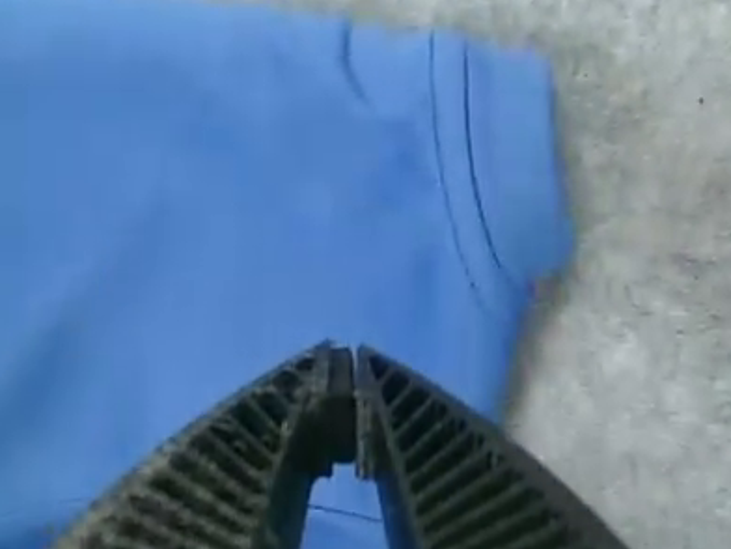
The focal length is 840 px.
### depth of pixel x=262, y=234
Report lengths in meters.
About 0.202 m

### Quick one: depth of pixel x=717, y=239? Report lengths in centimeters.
About 19.2 cm

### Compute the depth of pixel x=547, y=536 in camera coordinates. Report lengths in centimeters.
About 9.1 cm

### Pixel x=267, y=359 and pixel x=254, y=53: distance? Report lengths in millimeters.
About 72 mm

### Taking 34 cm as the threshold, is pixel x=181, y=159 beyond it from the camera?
No

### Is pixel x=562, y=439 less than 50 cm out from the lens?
Yes

